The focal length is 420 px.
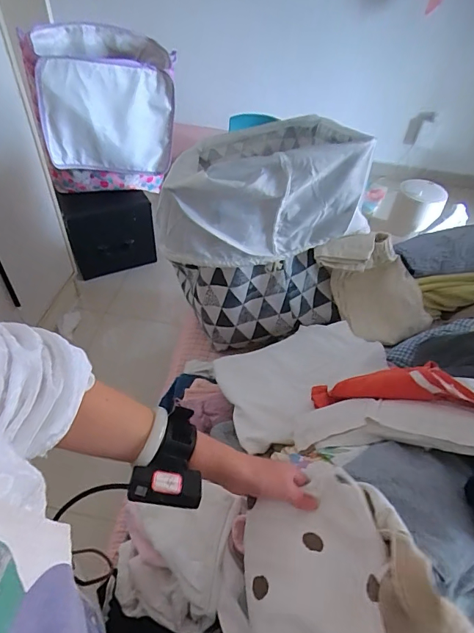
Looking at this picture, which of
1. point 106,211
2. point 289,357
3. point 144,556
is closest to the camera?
point 144,556

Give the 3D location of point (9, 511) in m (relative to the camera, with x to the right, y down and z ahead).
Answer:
(-0.120, 0.103, 0.222)

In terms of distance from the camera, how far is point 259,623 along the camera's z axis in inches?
17.04

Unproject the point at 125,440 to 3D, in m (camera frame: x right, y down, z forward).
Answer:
(-0.114, 0.126, 0.427)

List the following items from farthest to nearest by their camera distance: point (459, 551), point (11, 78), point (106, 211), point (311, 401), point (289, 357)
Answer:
point (106, 211) → point (11, 78) → point (289, 357) → point (311, 401) → point (459, 551)

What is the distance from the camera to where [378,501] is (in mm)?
471

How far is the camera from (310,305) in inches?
38.80

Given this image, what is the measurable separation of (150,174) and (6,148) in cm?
52.4

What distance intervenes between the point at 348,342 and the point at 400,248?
34.9 centimetres

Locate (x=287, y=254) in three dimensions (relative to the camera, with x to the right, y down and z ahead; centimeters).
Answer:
(10.5, -13.0, 87.9)

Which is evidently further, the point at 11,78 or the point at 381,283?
the point at 11,78

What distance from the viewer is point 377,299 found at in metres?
0.943

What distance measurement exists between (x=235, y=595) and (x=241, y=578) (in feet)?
0.062

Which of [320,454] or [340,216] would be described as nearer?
[320,454]

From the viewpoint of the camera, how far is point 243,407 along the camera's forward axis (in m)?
0.743

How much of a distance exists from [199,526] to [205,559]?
1.66 inches

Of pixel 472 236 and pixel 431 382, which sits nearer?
pixel 431 382

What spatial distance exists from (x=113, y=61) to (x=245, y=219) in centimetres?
98.2

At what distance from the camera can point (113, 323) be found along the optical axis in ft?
6.252

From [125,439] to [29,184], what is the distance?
1.368 meters

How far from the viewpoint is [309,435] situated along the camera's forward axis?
0.628m

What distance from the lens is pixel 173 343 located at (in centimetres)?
194.1

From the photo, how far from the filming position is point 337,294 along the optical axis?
981mm
